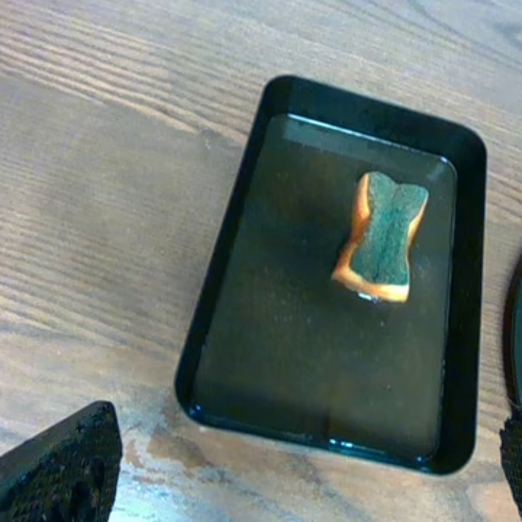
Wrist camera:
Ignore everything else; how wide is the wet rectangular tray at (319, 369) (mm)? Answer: 194 mm or so.
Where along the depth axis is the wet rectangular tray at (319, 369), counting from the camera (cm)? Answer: Estimated at 32.6 cm.
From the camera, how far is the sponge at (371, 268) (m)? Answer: Roughly 0.332 m from the viewpoint.
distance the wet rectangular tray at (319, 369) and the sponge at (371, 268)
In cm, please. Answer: Around 7.8 cm, point to point.
